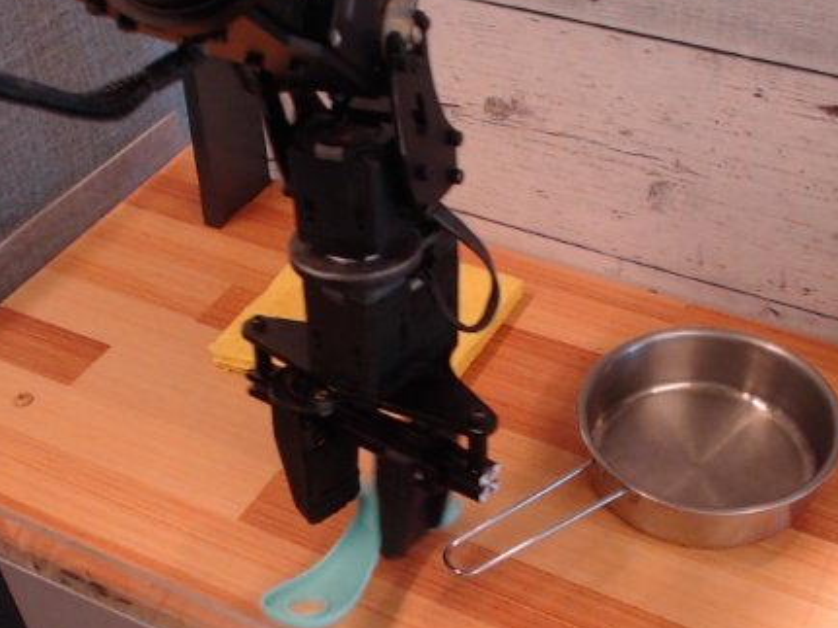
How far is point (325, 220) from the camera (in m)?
0.341
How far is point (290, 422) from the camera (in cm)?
39.6
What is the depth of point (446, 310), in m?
0.383
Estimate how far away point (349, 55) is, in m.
0.289
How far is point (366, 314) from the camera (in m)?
0.351
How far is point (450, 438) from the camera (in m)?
0.378
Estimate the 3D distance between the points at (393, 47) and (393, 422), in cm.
12.7
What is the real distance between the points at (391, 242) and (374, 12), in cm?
7.0
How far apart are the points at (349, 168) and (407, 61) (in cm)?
3.4
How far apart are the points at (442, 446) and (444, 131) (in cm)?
9.7
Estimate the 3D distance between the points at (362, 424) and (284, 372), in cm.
3.4
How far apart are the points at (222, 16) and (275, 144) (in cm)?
9.6
